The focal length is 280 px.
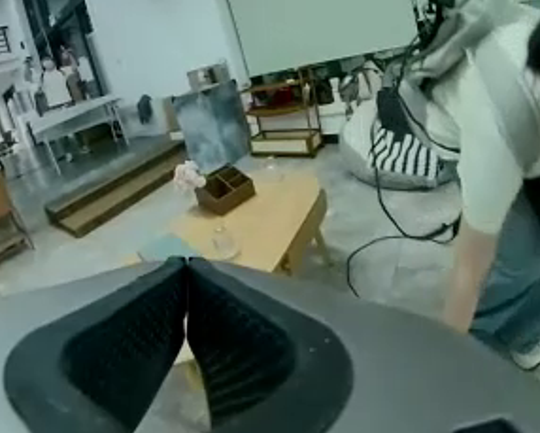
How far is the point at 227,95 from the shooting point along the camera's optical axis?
8.587 feet

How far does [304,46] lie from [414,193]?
5.592 ft

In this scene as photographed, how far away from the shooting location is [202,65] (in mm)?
2840

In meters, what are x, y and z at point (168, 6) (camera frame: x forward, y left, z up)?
(2.535, 1.092, 2.415)

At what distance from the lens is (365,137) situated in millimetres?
2039

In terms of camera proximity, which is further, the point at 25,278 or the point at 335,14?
the point at 335,14

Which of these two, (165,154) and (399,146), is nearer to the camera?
(399,146)

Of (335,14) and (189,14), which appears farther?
(189,14)

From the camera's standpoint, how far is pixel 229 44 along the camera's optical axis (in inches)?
101.85

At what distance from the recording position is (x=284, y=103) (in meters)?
2.756

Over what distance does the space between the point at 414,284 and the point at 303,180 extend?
657 mm

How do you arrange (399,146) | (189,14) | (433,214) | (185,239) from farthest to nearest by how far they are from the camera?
(189,14) > (399,146) > (433,214) > (185,239)

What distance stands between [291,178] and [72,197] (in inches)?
87.11

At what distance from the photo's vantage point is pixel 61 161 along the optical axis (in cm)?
344.9

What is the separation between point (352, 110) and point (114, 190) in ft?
7.869

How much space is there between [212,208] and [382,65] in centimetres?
208.1

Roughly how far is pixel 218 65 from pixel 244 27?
0.515 meters

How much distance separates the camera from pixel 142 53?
3111 millimetres

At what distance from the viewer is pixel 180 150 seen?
10.797 feet

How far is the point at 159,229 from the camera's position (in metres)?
2.062

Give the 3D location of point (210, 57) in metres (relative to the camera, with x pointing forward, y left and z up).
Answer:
(2.743, 0.599, 1.728)

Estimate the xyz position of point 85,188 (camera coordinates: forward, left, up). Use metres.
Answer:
(2.477, 1.818, 0.185)

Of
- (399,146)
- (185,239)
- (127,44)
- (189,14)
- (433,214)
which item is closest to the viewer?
(185,239)
